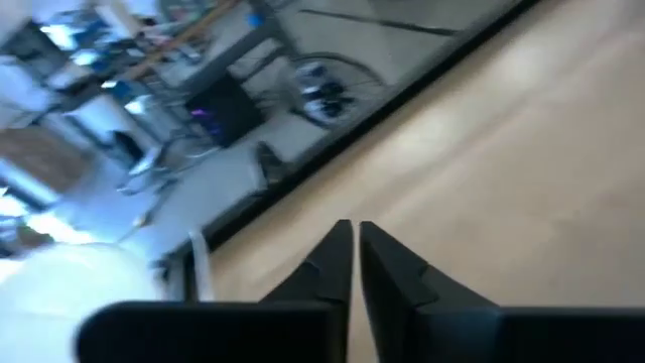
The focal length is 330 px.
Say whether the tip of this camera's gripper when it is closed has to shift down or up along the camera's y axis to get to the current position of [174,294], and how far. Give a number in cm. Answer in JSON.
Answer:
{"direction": "down", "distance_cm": 7.7}

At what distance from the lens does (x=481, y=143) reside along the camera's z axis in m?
0.236

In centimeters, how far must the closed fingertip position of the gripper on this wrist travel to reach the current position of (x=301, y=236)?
16.5

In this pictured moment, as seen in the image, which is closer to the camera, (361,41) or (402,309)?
(402,309)

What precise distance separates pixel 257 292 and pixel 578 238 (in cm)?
20.9

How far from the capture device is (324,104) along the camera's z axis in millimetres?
1656

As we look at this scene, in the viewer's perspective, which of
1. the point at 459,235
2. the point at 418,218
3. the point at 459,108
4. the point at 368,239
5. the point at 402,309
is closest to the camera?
the point at 402,309

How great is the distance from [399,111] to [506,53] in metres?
0.105

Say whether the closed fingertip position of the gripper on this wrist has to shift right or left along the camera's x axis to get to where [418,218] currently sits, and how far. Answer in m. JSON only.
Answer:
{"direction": "right", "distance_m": 0.054}

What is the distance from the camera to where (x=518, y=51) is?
28.3 centimetres

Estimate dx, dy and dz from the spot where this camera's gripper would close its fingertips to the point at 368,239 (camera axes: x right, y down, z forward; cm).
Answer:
(0.2, -0.4, -2.0)

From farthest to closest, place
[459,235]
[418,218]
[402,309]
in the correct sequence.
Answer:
[418,218] > [459,235] > [402,309]

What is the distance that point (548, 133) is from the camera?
0.697ft

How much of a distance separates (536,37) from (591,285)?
0.756ft

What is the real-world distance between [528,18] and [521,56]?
63mm

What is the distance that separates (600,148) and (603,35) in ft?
0.391

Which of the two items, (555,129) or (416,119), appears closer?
(555,129)

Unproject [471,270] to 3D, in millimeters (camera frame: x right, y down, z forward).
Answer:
(81, 48, 180)

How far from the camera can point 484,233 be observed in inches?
7.48

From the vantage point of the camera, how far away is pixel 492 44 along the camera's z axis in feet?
1.015

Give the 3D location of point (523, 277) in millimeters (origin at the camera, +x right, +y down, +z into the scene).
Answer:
(101, 47, 164)

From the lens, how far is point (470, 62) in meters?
0.309

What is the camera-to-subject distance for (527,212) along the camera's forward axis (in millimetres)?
185

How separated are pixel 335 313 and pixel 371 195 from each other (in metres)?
0.225

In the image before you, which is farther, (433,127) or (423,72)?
(423,72)

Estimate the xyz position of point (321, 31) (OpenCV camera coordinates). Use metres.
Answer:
(-0.019, -1.240, 2.647)

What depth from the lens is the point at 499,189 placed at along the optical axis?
204 millimetres
